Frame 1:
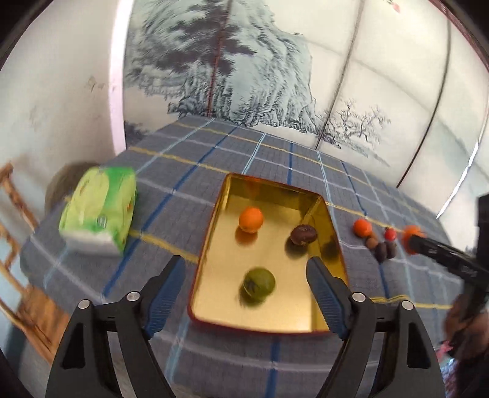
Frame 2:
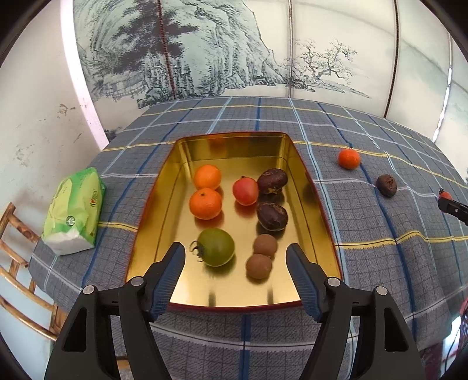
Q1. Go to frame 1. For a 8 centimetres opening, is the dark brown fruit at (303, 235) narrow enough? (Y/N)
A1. Y

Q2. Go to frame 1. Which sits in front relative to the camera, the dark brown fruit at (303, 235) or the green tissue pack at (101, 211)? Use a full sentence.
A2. In the depth comparison of the dark brown fruit at (303, 235) and the green tissue pack at (101, 211), the closer one is the green tissue pack.

